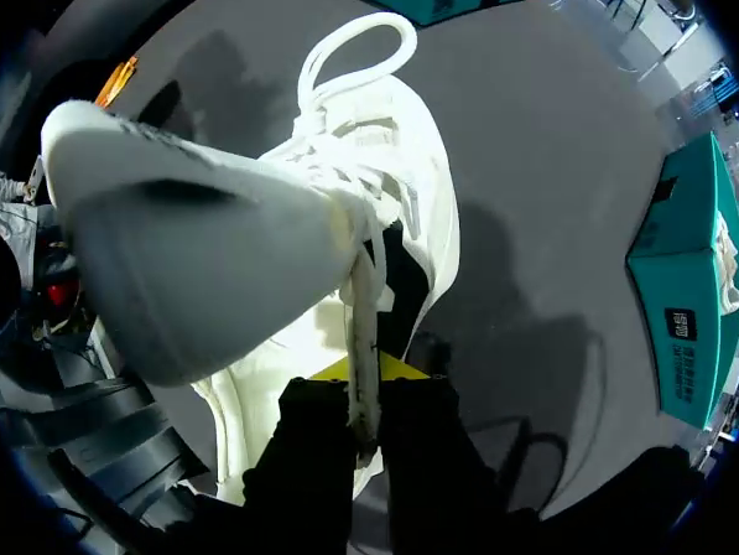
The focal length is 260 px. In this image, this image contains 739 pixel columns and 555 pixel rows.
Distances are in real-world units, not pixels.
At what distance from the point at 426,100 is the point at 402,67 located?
0.187ft

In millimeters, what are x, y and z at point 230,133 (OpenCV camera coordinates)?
(-162, -165, 241)

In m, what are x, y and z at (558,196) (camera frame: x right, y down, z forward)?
(0.201, -0.081, 0.215)

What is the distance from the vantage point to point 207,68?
24.6 centimetres

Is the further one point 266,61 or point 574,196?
point 266,61

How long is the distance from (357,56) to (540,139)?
9.19 inches

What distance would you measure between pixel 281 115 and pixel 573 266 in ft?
1.164

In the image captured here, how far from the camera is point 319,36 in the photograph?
232mm

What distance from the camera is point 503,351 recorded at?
223 mm

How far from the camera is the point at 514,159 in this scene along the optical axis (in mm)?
219

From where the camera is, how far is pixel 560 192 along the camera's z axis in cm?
21.5

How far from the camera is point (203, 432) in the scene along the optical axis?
248 mm

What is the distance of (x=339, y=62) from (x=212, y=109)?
6.90 inches

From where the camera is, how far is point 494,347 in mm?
223

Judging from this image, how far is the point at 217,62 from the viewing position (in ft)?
0.802

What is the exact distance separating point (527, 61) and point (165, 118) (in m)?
0.533

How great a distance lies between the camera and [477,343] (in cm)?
22.5

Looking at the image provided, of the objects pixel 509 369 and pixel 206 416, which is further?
pixel 206 416

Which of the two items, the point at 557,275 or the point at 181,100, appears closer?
the point at 557,275

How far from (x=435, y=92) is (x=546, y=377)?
327 mm

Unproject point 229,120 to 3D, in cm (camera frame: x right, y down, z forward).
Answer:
(-16.9, -18.5, 24.1)
